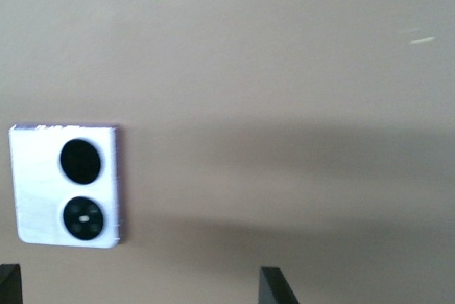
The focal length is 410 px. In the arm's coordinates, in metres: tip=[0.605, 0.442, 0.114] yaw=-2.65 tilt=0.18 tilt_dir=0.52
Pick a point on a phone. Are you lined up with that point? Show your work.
Phone: at (65, 185)
Spot straight below the gripper: (183, 194)
Error right in the picture: about -0.083 m
Error up in the picture: about 0.007 m
Picture right, in the arm's axes = (cos(yaw), sin(yaw)) = (cos(-2.65), sin(-2.65)) = (-0.882, -0.472)
Picture up, in the arm's axes = (-sin(yaw), cos(yaw)) = (0.472, -0.882)
Move = error right * picture right + error up * picture up = -0.083 * (-0.882, -0.472) + 0.007 * (0.472, -0.882) = (0.077, 0.033) m
New position = tip + move = (0.605, 0.442) + (0.077, 0.033) = (0.682, 0.475) m
Distance to move = sqrt(0.077^2 + 0.033^2) = 0.084 m
Lined up (within 0.02 m)? 0.084 >= 0.02, so no
